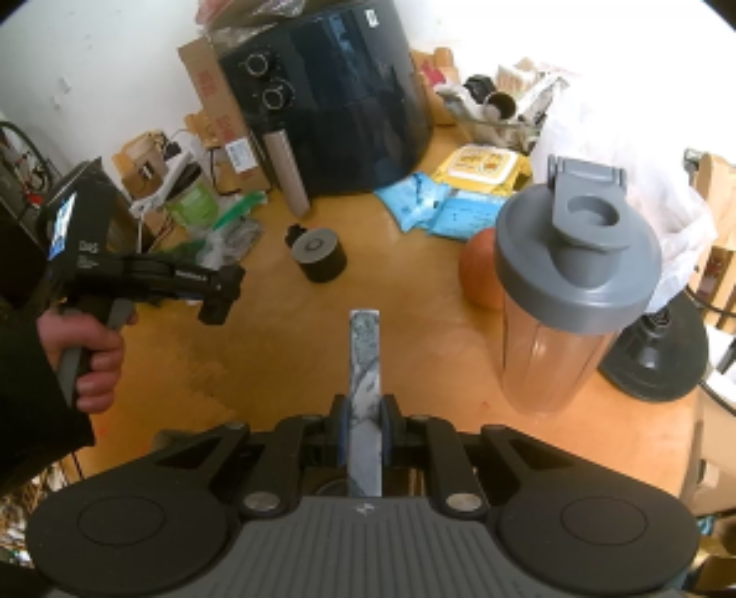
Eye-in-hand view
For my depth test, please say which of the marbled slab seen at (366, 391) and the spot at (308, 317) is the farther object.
The spot at (308, 317).
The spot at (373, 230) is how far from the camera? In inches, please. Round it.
17 inches.
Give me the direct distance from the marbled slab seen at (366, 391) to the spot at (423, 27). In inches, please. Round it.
28 inches.
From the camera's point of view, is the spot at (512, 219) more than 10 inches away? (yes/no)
No.
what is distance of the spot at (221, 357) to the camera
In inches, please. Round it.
16 inches.
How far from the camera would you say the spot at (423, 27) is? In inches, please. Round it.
19 inches.
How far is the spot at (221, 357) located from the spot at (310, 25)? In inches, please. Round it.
16 inches.
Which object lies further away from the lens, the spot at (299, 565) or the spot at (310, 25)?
The spot at (310, 25).
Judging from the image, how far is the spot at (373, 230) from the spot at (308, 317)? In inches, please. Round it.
6 inches.
